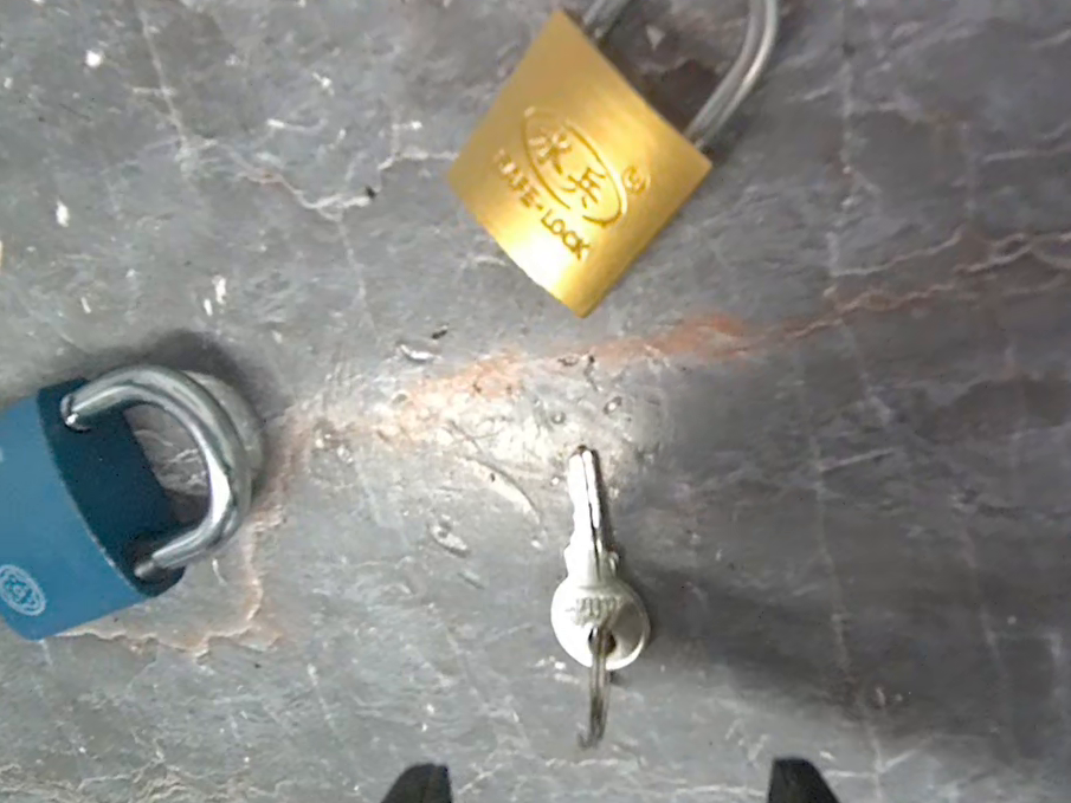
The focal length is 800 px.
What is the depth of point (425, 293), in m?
0.12
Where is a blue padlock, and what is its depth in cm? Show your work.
Location: (44, 484)
Edge pixels: (63, 383), (147, 598)
Size in the image = sqrt((147 - 63)**2 + (598 - 383)**2) = 231 px
Physical size ~ 3.6 cm
Distance = focal length * physical size / size in the image = 800 * 3.6 / 231 = 12.5 cm
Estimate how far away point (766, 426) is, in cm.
10.5
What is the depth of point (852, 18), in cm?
9.0
